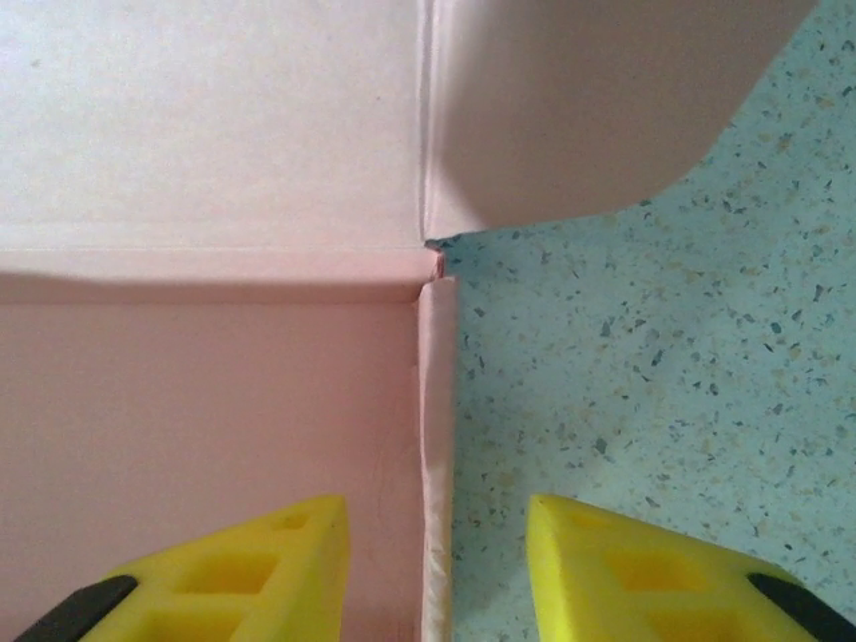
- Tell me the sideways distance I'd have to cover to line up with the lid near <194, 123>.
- left by 33 mm
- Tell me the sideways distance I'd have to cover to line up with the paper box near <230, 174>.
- left by 32 mm
